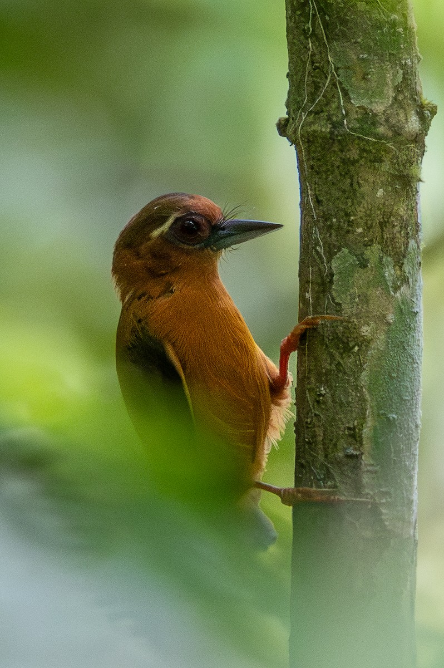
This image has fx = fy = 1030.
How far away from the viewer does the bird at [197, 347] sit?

The bird at [197, 347] sits about 21.4 centimetres away.

